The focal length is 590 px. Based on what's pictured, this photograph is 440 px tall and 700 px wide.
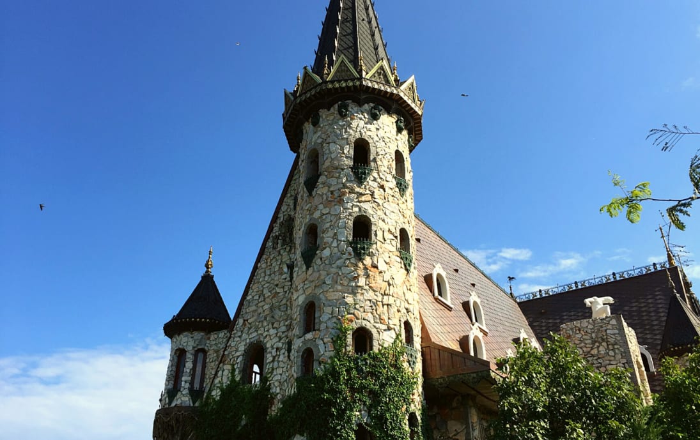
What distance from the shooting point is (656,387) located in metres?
29.0

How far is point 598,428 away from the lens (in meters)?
16.4

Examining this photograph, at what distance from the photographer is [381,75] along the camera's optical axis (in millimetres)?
22344

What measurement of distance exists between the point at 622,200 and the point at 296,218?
1583 centimetres

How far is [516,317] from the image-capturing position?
35938 millimetres

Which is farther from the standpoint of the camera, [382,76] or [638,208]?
[382,76]

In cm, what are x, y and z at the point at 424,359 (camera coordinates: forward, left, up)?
(1934, -245, -458)

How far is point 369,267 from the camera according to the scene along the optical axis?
1861cm

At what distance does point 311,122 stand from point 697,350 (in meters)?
15.4

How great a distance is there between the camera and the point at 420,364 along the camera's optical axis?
1875 centimetres

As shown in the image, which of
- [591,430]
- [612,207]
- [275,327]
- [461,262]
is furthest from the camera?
[461,262]

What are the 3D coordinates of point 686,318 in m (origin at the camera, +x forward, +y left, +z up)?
(29.58, -16.82, -4.96)

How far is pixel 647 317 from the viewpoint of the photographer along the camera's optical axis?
35.0m

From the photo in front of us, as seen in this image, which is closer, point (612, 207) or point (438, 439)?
point (612, 207)

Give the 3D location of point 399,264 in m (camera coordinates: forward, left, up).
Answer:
(19.45, -1.64, -1.47)

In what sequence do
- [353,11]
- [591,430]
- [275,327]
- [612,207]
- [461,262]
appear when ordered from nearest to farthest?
1. [612,207]
2. [591,430]
3. [275,327]
4. [353,11]
5. [461,262]

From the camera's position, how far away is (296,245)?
814 inches

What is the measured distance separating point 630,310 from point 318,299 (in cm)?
2601

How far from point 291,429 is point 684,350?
2082cm

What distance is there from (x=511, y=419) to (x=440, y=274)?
31.4ft

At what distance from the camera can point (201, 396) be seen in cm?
2288

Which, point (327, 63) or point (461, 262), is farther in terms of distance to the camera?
point (461, 262)

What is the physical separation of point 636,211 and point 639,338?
101ft
